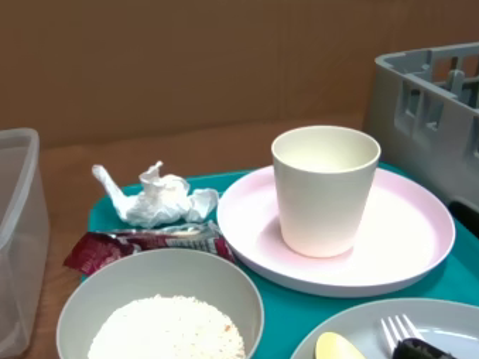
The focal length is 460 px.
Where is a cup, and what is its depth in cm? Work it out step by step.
Pixel: (324, 154)
Endpoints: (325, 126), (325, 256)
Size in pixels = 256 - 126 = 130 px
Physical size ≈ 10.1 cm
Distance from the camera = focal length * physical size / size in pixels = 460 * 10.1 / 130 = 35.7 cm
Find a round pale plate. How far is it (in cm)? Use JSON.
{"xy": [406, 232], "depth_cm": 37.4}
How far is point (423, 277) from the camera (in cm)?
33.2
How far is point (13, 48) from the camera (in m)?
0.560
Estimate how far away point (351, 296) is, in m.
0.314
